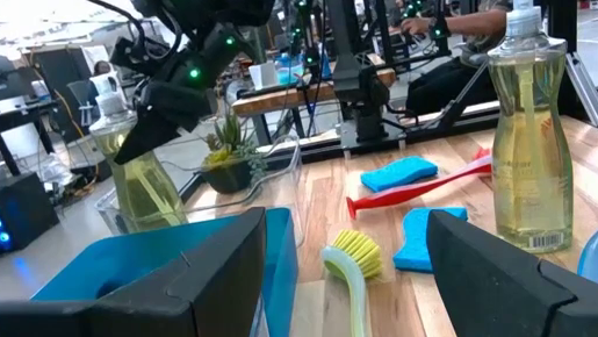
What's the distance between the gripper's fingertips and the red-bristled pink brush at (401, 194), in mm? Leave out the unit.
432
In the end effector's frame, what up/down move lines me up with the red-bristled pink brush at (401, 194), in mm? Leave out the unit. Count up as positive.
-165
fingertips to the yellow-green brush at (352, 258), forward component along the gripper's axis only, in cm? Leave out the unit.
23
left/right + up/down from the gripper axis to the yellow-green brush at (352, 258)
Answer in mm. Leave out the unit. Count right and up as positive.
(22, -166)
